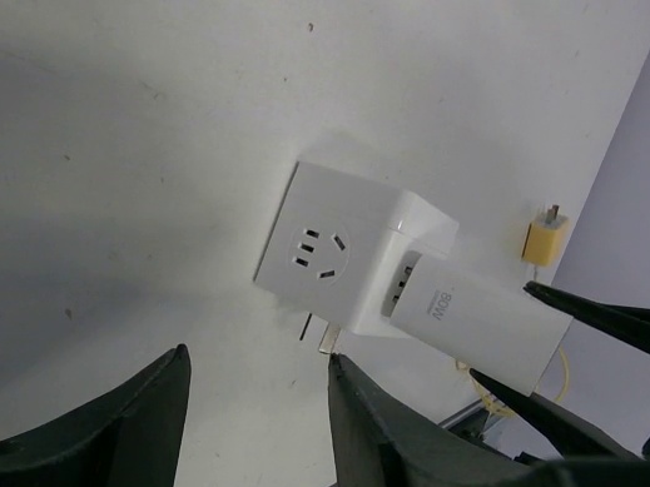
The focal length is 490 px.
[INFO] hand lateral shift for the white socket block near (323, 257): 2.4 cm right.
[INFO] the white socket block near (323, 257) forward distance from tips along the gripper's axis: 6.0 cm.
